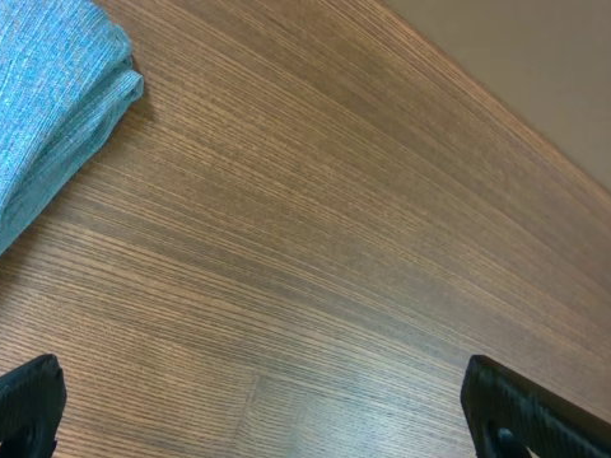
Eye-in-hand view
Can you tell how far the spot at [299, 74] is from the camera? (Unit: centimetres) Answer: 27.6 centimetres or so.
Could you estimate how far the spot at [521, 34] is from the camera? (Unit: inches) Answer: About 12.5 inches from the camera.
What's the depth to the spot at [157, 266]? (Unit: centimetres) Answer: I'd say 21.5 centimetres.
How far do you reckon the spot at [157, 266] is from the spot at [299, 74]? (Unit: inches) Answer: My estimate is 6.2 inches.
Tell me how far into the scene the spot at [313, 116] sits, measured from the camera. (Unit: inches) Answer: The camera is 10.9 inches from the spot at [313, 116].
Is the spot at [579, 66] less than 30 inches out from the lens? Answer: Yes
